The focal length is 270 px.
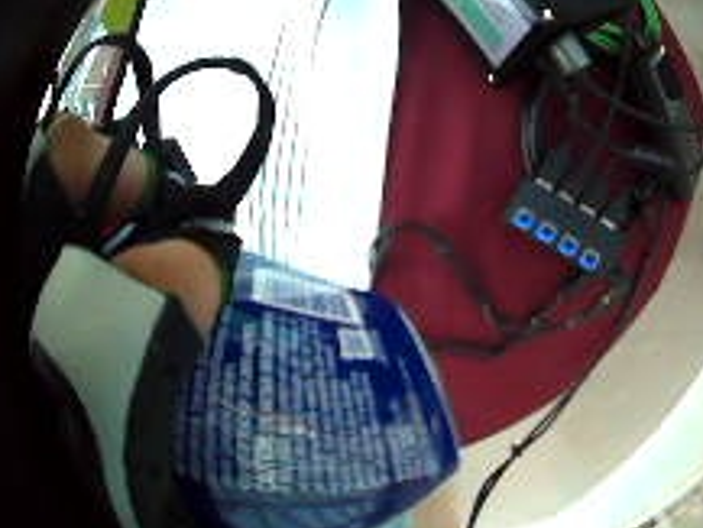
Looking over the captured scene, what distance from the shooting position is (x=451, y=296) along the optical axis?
0.209 m

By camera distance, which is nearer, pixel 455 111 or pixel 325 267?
pixel 455 111

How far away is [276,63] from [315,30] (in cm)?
4.1

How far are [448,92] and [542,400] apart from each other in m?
0.356

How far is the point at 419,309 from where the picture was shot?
220mm

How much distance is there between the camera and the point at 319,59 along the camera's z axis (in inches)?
6.47

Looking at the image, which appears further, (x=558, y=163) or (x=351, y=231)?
(x=351, y=231)

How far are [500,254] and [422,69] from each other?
157mm

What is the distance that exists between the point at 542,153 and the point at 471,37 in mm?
102

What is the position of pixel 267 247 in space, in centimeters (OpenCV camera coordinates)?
(-7.5, -1.2, 23.2)

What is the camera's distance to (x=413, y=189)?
0.610 ft

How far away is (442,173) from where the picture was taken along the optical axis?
0.177 meters

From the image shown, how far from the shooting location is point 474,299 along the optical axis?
20.1 centimetres

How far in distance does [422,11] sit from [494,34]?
3.11 inches

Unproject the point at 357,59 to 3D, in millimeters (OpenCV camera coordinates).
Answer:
(-7, -146, 157)

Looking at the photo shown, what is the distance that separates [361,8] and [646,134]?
0.276m

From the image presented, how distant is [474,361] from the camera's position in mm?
233

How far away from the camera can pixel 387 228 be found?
18.9cm

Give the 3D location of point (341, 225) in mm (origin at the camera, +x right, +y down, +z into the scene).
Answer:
(-8, -29, 206)

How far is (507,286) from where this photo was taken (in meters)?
0.195
